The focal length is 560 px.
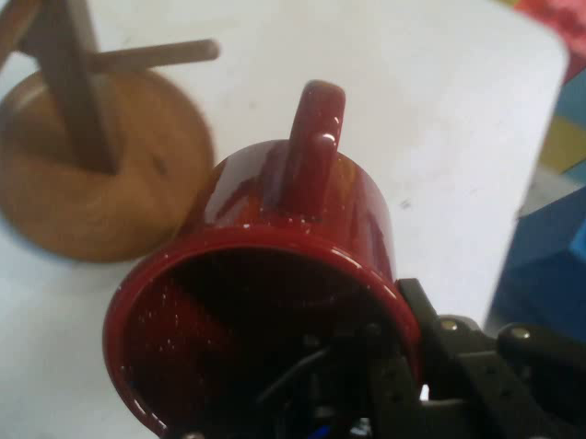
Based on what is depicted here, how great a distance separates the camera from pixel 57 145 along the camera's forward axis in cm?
37.8

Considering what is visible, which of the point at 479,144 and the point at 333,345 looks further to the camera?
the point at 479,144

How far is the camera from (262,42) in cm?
44.4

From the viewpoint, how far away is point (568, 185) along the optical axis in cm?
133.6

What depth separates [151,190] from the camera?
38.3 cm

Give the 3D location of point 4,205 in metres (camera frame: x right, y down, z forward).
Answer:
(-0.184, -0.009, 0.359)

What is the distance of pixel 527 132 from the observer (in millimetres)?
465

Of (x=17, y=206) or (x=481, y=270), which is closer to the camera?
(x=17, y=206)

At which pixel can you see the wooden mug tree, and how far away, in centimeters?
(90, 155), 34.8 centimeters

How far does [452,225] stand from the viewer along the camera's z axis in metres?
0.430

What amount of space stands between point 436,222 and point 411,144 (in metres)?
0.065

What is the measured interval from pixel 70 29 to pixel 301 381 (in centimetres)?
18.0

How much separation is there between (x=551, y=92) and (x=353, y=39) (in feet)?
0.581

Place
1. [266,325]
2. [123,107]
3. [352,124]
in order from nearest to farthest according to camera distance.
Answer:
[266,325], [123,107], [352,124]

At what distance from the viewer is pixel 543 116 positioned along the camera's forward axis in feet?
1.550

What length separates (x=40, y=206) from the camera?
1.193ft

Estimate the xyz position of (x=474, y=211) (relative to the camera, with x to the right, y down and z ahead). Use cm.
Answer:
(14.1, -0.6, 43.6)

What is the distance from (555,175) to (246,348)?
1.308 metres

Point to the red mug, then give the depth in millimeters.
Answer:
(302,211), 142 millimeters
